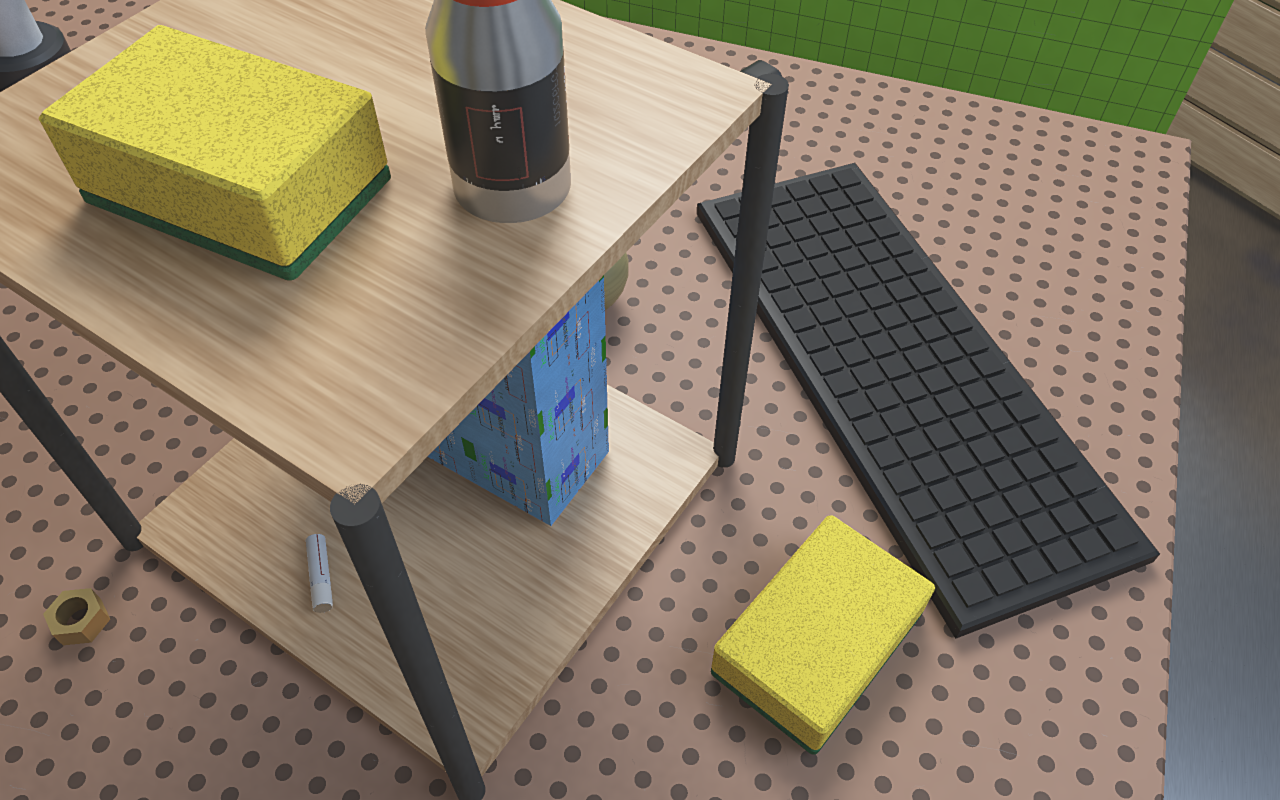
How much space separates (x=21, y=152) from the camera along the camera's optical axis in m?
0.39

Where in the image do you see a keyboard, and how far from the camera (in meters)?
(928,407), 0.630 meters

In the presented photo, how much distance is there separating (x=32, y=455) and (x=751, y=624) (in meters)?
0.45

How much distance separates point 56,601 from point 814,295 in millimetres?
485

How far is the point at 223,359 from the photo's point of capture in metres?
0.33

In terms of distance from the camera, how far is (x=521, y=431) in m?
0.52

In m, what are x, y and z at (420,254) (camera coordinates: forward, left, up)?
(0.354, 0.076, 0.050)

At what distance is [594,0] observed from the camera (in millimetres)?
1058

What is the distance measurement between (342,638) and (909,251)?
448mm

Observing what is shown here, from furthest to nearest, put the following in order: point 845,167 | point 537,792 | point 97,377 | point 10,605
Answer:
point 845,167 > point 97,377 > point 10,605 > point 537,792

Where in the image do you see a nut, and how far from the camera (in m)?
[71, 606], 0.557 m

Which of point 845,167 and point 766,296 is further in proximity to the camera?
point 845,167

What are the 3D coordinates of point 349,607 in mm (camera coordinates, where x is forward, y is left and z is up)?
(554, 157, -112)

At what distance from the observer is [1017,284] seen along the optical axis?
28.26 inches

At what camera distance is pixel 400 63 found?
1.380ft

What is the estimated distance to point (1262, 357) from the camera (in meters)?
1.76

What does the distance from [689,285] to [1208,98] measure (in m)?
1.70

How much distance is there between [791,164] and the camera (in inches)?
31.25
